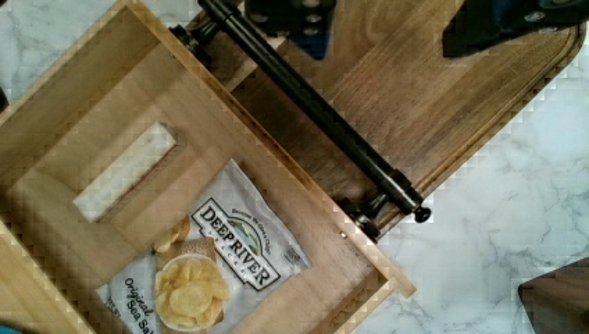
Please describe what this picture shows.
An open wooden drawer holding a bag of chips and a pale rectangular block sits beside a brown wooden board on a marble-patterned surface, with dark gripper parts at the top edge.
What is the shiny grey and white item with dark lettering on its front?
It is a bag of Deep River sea salt chips.
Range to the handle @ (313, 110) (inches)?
15.1
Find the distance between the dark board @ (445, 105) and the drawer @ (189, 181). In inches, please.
10.8
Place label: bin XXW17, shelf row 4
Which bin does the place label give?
The label gives bin XXW17.
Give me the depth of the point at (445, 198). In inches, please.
17.6
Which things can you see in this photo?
A wooden drawer, a bag of chips, a pale rectangular block, a black bar handle, a brown wooden board, a marble-patterned surface and dark gripper parts.
